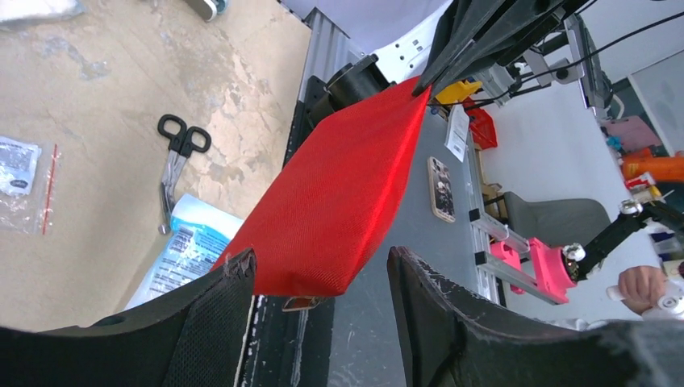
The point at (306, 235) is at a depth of 0.162 metres.
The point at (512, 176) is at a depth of 2.798 metres.
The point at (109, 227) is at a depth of 0.331 metres.
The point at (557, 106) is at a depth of 2.777 metres.
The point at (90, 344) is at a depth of 0.052 metres.
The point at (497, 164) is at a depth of 2.962 metres.
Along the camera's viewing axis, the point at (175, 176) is 0.391 metres out.
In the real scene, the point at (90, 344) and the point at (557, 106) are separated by 3.321 metres, point to point.
